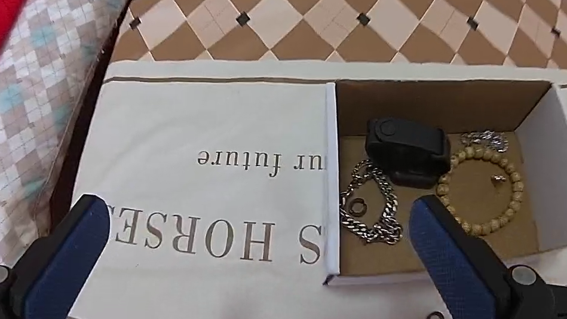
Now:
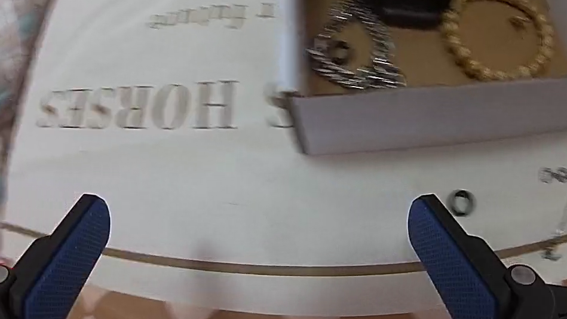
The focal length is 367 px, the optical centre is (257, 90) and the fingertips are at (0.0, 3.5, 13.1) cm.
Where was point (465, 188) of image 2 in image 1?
[439, 310]
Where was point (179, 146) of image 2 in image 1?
[226, 272]
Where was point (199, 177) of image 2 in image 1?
[243, 296]
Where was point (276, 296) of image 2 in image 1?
out of view
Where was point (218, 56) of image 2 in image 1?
[258, 200]
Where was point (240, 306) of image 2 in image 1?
out of view
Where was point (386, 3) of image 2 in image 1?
[397, 168]
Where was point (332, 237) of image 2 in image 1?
out of view
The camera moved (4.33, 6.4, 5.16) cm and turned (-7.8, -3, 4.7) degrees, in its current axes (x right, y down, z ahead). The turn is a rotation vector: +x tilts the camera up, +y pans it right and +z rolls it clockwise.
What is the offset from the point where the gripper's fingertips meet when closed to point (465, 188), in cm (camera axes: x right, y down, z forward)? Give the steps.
Same point in image 1: (439, 310)
Lens distortion: too large to triangulate
Depth ≈ 15.6 cm
Right of the camera ≈ 10.3 cm
Down from the camera ≈ 4.9 cm
Offset = (right, down, depth) - fingertips = (10.3, 4.9, 15.6) - (0.0, 3.5, 13.1) = (10.3, 1.4, 2.5) cm
Between the fingers? no
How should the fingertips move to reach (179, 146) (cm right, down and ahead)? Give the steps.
Same point in image 1: (226, 272)
Lens distortion: large, but it has little effect on this depth
Corrected for the turn = (226, 272) rotated by (7.8, 3, -4.7) degrees = (259, 214)
Shift in x = 259 - 179 = 80 px
Pixels from centre = 259 - 257 = 2 px
Depth = (focal length · move right - pixels from centre · move ahead) / shift = (367 · 4.33 - 2 · 5.16) / 80 = (1589.11 - 10.32) / 80 = 1578.79 / 80 = 19.7 cm
Right of the camera = (x - centre x) · depth / focal length = (179 - 257) · 19.7 / 367 = -4.2 cm
Down from the camera = (y - centre y) · depth / focal length = (146 - 90) · 19.7 / 367 = 3.0 cm
Offset = (right, down, depth) - fingertips = (-4.2, 3.0, 19.7) - (0.0, 3.5, 13.1) = (-4.2, -0.5, 6.6) cm
Between the fingers? no
